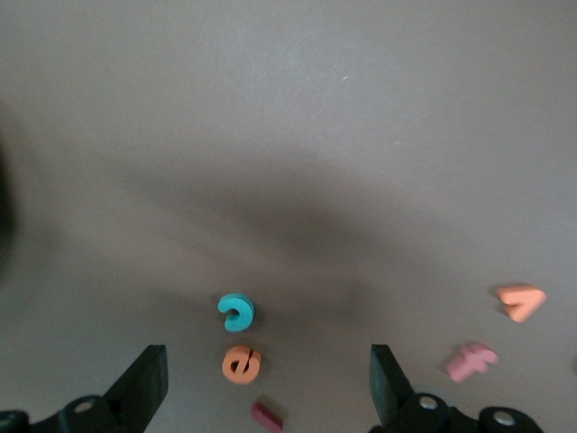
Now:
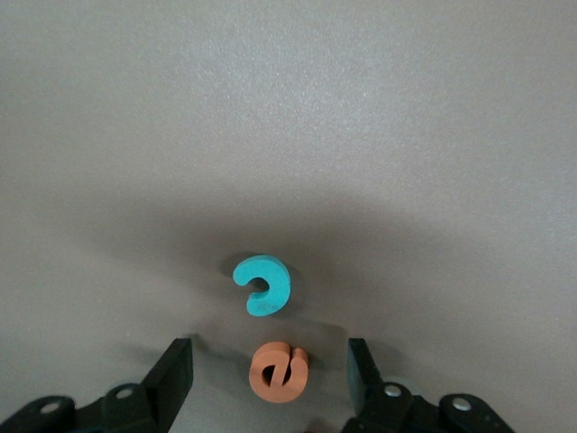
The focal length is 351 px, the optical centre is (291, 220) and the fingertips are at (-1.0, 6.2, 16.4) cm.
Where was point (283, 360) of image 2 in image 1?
[244, 358]
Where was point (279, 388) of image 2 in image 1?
[240, 375]
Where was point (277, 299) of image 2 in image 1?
[244, 323]
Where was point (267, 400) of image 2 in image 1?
[232, 381]
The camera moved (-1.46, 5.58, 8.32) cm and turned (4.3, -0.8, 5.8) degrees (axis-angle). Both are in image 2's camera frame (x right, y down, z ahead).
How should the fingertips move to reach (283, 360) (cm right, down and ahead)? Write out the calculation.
Same point in image 1: (244, 358)
Lens distortion: small
Corrected for the turn = (244, 358) rotated by (-4.3, 0.8, -5.8) degrees = (263, 393)
Parallax in y = 393 - 360 = 33 px
Pixels from centre = 393 - 220 = 173 px
Depth = (focal length * move down - pixels from centre * move ahead) / parallax = (351 * 5.58 - 173 * 8.32) / 33 = (1958.58 - 1439.36) / 33 = 519.22 / 33 = 15.7 cm
Right of the camera = (x - centre x) * depth / focal length = (283 - 291) * 15.7 / 351 = -0.4 cm
Down from the camera = (y - centre y) * depth / focal length = (360 - 220) * 15.7 / 351 = 6.3 cm
From the fingertips = (right, down, depth) - fingertips = (-0.4, 6.3, 15.7) - (-1.0, 6.2, 16.4) = (0.6, 0.1, -0.7) cm
Between the fingers? yes
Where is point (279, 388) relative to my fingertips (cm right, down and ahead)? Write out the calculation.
Same point in image 1: (240, 375)
Lens distortion: small
Corrected for the turn = (240, 375) rotated by (-4.3, 0.8, -5.8) degrees = (261, 412)
Parallax in y = 412 - 388 = 24 px
Pixels from centre = 412 - 220 = 192 px
Depth = (focal length * move down - pixels from centre * move ahead) / parallax = (351 * 5.58 - 192 * 8.32) / 24 = (1958.58 - 1597.44) / 24 = 361.14 / 24 = 15.0 cm
Right of the camera = (x - centre x) * depth / focal length = (279 - 291) * 15.0 / 351 = -0.5 cm
Down from the camera = (y - centre y) * depth / focal length = (388 - 220) * 15.0 / 351 = 7.2 cm
From the fingertips = (right, down, depth) - fingertips = (-0.5, 7.2, 15.0) - (-1.0, 6.2, 16.4) = (0.5, 1.0, -1.4) cm
Between the fingers? yes
